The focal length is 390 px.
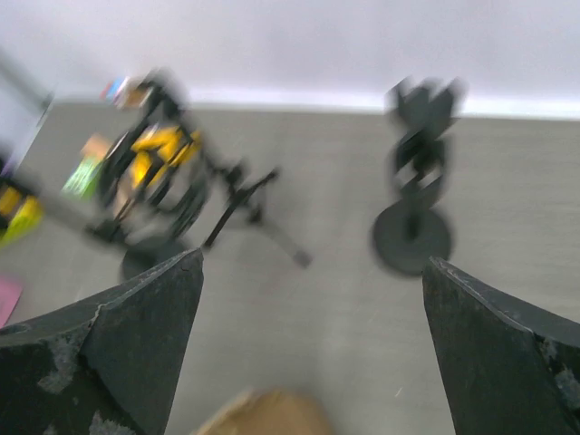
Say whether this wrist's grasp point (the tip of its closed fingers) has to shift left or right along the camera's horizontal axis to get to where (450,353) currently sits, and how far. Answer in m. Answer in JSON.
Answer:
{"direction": "right", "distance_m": 0.040}

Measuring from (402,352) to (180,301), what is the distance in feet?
1.32

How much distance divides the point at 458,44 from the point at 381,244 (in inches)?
11.36

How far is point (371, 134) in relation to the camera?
60.8cm

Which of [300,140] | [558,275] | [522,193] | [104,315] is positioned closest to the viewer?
[104,315]

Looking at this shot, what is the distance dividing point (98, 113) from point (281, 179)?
413 millimetres

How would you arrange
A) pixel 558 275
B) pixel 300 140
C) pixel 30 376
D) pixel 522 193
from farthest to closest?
pixel 300 140, pixel 522 193, pixel 558 275, pixel 30 376

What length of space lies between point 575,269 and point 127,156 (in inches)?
20.24

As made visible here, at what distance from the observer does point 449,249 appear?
1.619ft

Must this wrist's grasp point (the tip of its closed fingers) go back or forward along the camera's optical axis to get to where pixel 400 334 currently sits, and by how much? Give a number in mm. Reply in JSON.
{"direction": "forward", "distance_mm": 326}

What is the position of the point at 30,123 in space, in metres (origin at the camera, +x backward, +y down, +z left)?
(-0.843, -0.193, 0.533)

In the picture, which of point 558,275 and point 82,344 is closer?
point 82,344

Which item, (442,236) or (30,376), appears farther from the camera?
(442,236)

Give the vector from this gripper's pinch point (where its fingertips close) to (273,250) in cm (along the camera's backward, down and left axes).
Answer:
(-41.6, 3.0, 3.1)

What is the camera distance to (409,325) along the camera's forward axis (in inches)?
18.77

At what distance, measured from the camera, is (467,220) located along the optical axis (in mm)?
514

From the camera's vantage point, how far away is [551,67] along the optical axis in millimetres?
504

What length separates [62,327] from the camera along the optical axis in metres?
0.08

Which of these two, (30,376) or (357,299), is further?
(357,299)

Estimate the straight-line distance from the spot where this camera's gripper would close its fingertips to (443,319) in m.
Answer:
0.05

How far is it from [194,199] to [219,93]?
0.44m

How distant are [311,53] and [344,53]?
51mm

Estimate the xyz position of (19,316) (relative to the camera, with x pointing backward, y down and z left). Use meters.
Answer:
(-0.620, 0.151, 0.409)

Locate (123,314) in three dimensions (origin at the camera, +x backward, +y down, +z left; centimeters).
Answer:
(-9.4, 2.3, 3.9)

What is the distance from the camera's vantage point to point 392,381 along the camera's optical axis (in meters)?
0.46

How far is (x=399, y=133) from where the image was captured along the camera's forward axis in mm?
596

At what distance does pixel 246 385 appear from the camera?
0.50 metres
